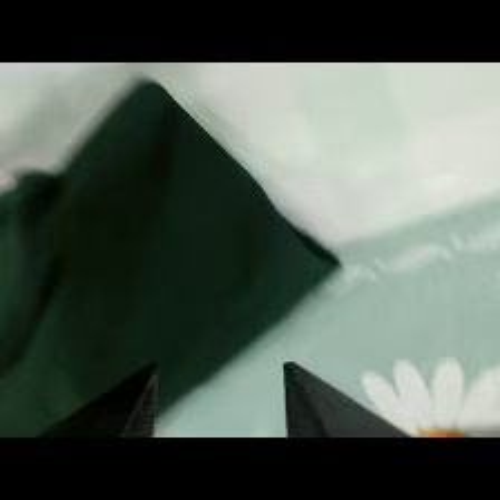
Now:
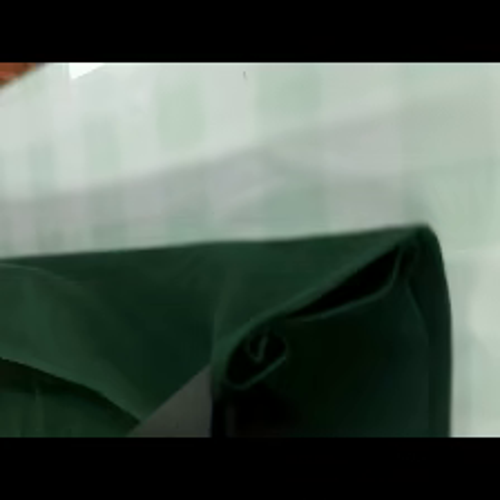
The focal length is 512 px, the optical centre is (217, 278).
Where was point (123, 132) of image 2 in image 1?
out of view
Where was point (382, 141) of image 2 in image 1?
out of view
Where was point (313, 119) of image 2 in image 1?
out of view
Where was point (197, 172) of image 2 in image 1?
out of view
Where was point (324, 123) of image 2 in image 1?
out of view
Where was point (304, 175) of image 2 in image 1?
out of view
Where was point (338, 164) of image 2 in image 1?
out of view
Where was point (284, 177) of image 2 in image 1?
out of view
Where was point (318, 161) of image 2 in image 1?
out of view
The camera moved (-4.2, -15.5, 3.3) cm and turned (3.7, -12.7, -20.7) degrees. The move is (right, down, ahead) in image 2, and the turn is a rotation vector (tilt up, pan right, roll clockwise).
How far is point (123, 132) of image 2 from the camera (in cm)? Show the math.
Same point in image 1: out of view, so can't triangulate
Depth ≈ 36.6 cm
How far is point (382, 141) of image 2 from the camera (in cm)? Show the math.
Same point in image 1: out of view, so can't triangulate
Depth ≈ 24.7 cm
